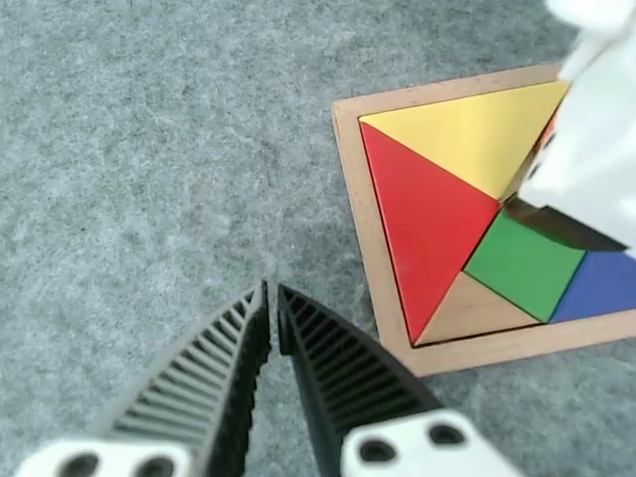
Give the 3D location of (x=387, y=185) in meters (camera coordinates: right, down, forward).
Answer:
(0.029, -0.020, 0.173)

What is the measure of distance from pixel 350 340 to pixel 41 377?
4.92 inches

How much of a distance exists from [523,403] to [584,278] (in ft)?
0.167

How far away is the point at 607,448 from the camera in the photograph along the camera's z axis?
15.8 centimetres

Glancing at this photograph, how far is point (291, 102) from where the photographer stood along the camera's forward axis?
0.601 ft

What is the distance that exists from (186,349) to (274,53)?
0.444ft

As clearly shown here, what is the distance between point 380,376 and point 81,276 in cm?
12.7

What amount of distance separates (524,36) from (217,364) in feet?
0.593

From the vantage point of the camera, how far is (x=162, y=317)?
16.4cm

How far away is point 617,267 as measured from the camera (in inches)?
6.55

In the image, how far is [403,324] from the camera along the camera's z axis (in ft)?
0.541

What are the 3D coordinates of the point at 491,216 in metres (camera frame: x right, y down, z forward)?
(0.068, -0.008, 0.171)

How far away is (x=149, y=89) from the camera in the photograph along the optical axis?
0.185m

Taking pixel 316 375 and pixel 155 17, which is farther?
pixel 155 17

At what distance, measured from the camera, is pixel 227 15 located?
191mm

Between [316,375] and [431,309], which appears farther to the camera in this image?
[431,309]

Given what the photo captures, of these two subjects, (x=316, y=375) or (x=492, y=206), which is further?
(x=492, y=206)

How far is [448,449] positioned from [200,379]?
1.90 inches

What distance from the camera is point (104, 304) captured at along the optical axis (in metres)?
0.165

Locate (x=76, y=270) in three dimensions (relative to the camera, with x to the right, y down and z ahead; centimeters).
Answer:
(-8.8, 1.2, 17.0)

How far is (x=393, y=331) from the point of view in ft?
0.538
